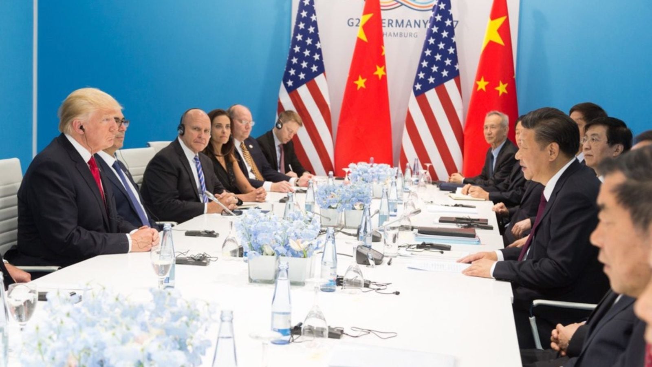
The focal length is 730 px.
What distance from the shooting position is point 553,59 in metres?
7.46

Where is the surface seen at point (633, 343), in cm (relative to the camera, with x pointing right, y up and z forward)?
(72, -37, 171)

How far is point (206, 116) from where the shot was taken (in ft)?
17.1

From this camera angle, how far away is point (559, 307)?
3.14m

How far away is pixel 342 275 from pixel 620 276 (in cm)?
162

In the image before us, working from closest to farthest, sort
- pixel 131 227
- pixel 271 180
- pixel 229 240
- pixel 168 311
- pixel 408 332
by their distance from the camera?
1. pixel 168 311
2. pixel 408 332
3. pixel 229 240
4. pixel 131 227
5. pixel 271 180

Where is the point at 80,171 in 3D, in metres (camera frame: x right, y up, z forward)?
(-1.18, 0.06, 3.52)

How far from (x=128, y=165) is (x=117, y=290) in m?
3.24

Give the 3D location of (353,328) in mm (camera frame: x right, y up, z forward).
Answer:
(85, -440, 2215)

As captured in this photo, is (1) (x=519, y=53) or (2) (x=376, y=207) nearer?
(2) (x=376, y=207)

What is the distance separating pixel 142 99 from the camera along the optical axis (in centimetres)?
798

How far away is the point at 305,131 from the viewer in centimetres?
785

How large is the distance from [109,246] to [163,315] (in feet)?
6.85

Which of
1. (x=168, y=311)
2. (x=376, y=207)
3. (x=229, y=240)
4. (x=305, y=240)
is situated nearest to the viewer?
(x=168, y=311)

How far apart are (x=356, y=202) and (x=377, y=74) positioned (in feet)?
12.0

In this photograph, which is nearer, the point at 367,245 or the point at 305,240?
the point at 305,240

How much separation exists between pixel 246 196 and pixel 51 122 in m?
3.53

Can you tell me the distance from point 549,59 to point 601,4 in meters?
0.72

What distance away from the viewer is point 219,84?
314 inches

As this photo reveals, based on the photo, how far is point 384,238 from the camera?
3.41 metres

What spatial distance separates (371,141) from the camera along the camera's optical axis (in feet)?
25.2

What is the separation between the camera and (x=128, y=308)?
4.41 feet

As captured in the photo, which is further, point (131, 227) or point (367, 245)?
point (131, 227)
